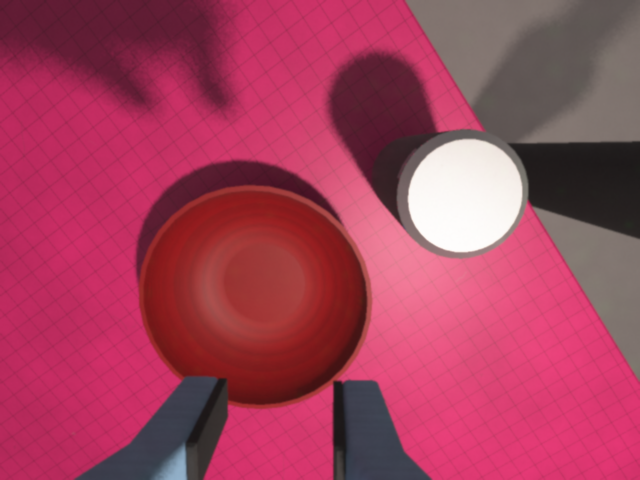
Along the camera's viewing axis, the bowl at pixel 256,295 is 33.0cm out.
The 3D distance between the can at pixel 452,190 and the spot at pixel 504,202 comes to 2.1cm.
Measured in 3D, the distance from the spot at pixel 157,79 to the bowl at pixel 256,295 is 16.2cm.
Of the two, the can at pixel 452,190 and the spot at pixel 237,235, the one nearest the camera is the can at pixel 452,190.
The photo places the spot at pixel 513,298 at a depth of 32.9cm.
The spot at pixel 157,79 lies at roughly 30.6cm from the camera.
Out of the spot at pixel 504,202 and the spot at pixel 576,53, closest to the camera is the spot at pixel 504,202.
